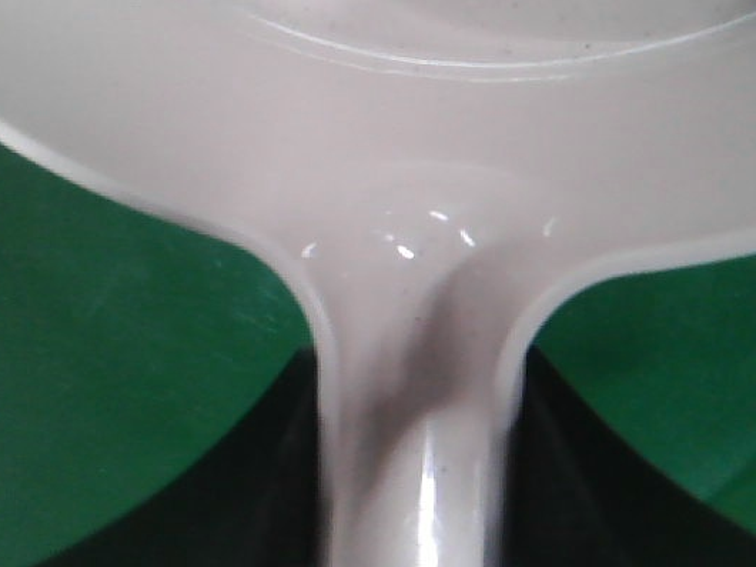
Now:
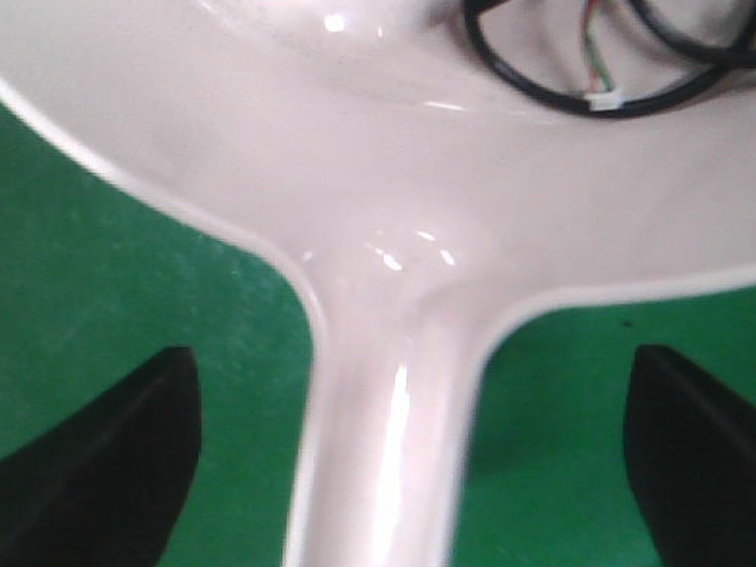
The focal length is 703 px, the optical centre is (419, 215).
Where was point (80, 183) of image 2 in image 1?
hidden
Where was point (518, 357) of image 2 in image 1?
hidden
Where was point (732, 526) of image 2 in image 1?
on the gripper
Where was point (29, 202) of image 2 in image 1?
[34, 176]
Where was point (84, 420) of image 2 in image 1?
on the gripper
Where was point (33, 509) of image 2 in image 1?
on the gripper
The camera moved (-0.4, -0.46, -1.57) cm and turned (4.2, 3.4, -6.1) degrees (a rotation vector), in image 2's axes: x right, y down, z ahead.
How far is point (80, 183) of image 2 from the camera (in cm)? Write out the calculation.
Same point in image 1: hidden, so can't triangulate
Estimated depth ≈ 20.4 cm
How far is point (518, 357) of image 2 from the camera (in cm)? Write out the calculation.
Same point in image 1: hidden, so can't triangulate
Estimated depth ≈ 20.1 cm
